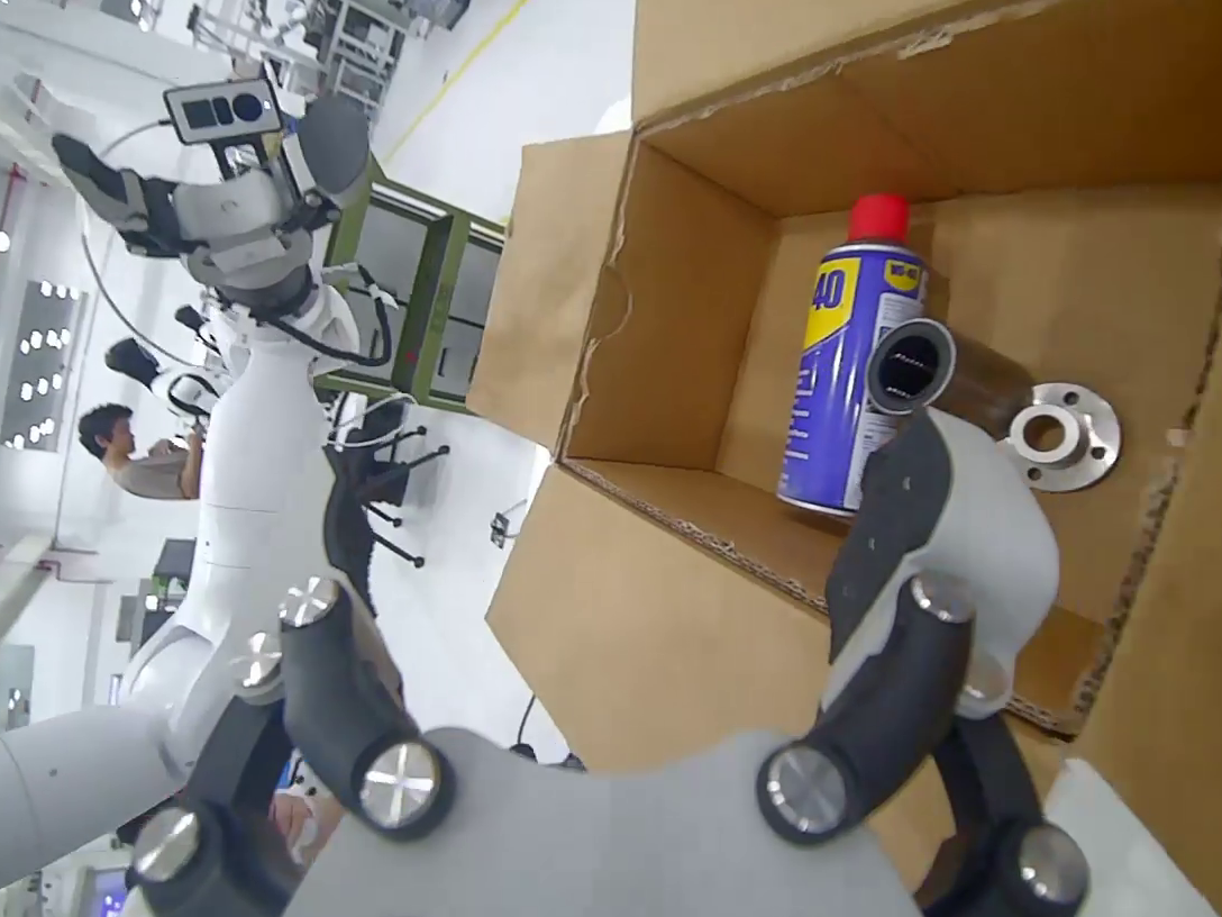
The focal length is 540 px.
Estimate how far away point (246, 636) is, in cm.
8.0
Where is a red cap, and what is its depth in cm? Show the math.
Pixel: (878, 214)
Edges: (850, 217), (909, 219)
Size in pixels = √((909 - 850)² + (219 - 217)²) = 59 px
Actual size ≈ 3.6 cm
Depth = focal length · actual size / size in pixels = 540 · 3.6 / 59 = 32.9 cm
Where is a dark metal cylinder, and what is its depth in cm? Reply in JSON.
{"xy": [920, 368], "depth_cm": 28.2}
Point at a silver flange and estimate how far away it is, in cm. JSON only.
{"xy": [1055, 433], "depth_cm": 27.2}
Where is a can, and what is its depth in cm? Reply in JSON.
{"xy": [840, 372], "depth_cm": 31.1}
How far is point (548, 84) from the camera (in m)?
2.328
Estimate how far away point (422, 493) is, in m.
2.630
